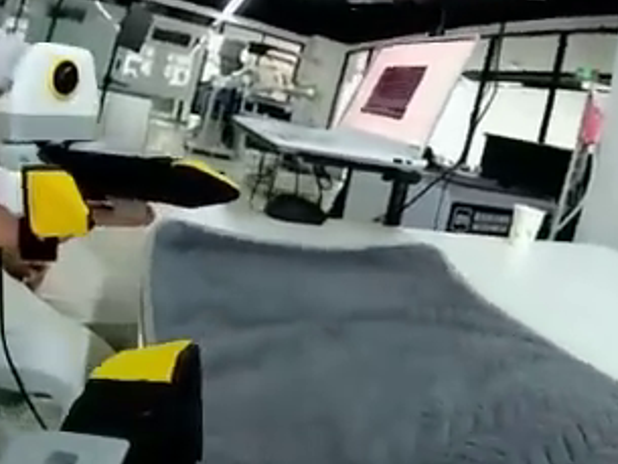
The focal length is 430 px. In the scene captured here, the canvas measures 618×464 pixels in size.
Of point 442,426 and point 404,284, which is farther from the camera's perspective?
point 404,284

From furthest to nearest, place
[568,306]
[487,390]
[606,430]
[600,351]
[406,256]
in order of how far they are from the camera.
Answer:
[406,256], [568,306], [600,351], [487,390], [606,430]

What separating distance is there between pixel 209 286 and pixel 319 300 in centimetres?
8.0

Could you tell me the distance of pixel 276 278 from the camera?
340 mm

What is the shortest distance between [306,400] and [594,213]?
0.73 metres

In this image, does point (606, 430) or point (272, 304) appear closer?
point (606, 430)

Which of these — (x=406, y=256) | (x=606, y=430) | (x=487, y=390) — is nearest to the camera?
(x=606, y=430)

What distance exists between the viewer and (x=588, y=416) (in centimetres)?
17.6

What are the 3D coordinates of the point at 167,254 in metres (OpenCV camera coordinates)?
(-0.119, 0.021, 0.343)

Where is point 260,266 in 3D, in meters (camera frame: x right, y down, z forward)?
(-0.041, 0.029, 0.358)

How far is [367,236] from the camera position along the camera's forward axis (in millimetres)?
476

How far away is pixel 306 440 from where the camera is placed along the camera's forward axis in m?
0.18

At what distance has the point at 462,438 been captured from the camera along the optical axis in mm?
176

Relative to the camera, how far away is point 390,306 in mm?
316

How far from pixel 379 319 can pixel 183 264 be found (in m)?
0.16

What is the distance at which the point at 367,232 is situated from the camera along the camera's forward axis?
1.603 ft

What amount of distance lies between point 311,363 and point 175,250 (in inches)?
6.69

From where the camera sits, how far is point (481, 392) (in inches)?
8.54

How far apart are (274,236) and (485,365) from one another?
248 millimetres

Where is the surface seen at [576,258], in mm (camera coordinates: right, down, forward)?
(339, 45, 474)

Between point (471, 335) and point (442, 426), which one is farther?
point (471, 335)

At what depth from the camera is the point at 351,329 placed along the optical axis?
0.916 feet

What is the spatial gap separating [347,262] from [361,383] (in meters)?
0.18
